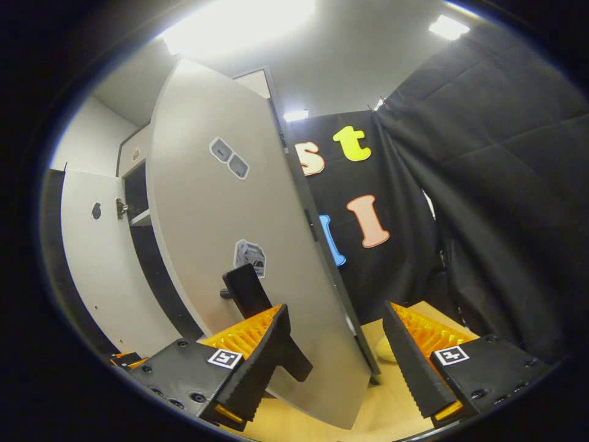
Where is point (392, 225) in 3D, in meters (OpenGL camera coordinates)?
(0.553, -0.028, -1.011)

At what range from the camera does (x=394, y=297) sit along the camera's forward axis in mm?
948

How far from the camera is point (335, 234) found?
98.1 cm

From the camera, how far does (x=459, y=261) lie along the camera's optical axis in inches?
28.28

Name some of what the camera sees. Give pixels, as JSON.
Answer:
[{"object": "wooden floor", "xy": [395, 406]}, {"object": "black handle", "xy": [242, 285]}]

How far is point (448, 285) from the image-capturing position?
2.522 feet

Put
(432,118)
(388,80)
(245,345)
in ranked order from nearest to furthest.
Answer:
(245,345) < (432,118) < (388,80)

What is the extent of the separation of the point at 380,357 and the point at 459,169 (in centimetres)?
90.8

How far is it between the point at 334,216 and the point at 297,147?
1.568 feet

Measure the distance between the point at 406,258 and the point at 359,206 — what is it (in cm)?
44.5

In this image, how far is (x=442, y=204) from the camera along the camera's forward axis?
2.487 feet

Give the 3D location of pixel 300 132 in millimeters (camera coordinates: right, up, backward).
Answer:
(12, 587, -1057)

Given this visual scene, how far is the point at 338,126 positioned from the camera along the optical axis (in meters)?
1.09

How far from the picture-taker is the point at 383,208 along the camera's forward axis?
1024 mm

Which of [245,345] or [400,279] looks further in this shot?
[400,279]

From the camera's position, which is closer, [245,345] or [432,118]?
[245,345]

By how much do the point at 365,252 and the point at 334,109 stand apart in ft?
3.96

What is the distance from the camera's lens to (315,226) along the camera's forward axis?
33.2cm
